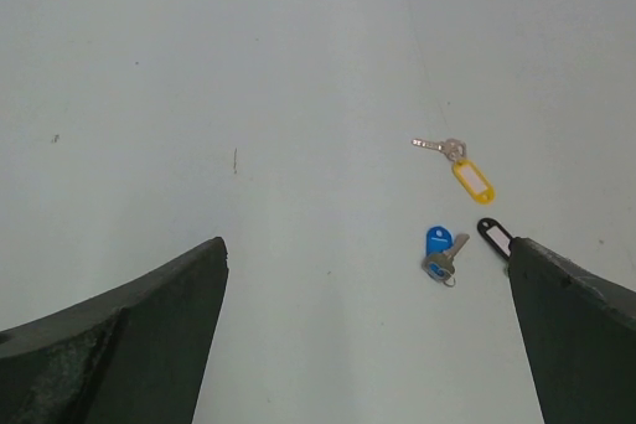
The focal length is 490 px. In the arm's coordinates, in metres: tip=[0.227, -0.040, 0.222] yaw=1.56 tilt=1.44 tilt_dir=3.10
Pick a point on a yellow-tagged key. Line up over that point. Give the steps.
Yellow-tagged key: at (470, 176)
Spot straight below the gripper: (303, 382)
Offset right in the image ≈ 0.140 m
Offset up in the image ≈ 0.184 m
Image right, in the arm's axes = (cos(yaw), sin(yaw)) = (cos(1.56), sin(1.56)) = (0.011, 1.000)
Image up, in the arm's axes = (-sin(yaw), cos(yaw)) = (-1.000, 0.011)
Move = offset right * image right + offset up * image up = 0.140 * (0.011, 1.000) + 0.184 * (-1.000, 0.011) = (-0.182, 0.142) m
Goal = tip + move = (0.227, -0.040) + (-0.182, 0.142) = (0.045, 0.102) m
Length of the move = sqrt((-0.182)^2 + 0.142^2) = 0.231 m
Already lined up (within 0.02 m)? 0.231 >= 0.02, so no
